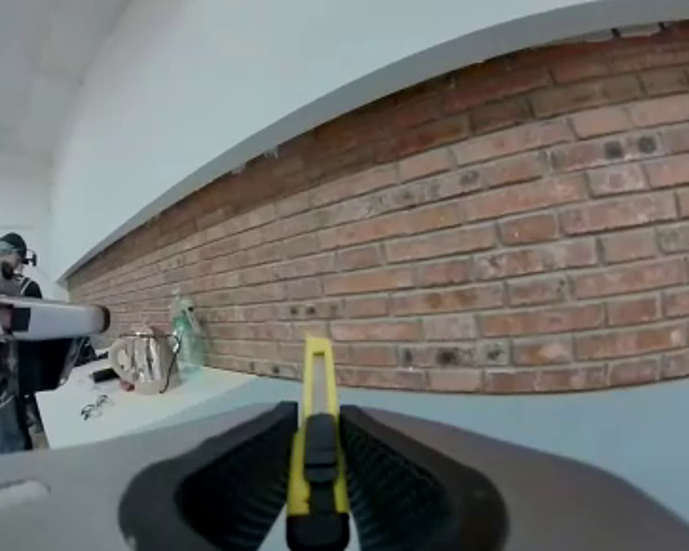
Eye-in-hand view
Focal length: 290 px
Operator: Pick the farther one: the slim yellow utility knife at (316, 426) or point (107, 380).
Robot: point (107, 380)
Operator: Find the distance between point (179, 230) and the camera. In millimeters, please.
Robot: 1027 mm
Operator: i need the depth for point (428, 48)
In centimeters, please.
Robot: 40 cm
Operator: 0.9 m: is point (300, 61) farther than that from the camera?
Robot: no
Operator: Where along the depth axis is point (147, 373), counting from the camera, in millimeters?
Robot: 724 mm
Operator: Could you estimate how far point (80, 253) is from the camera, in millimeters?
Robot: 1518 mm
